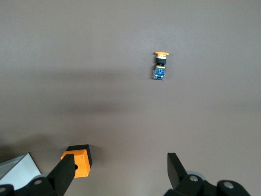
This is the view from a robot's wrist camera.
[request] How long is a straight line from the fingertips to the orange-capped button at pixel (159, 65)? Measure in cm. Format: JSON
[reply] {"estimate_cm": 32.8}
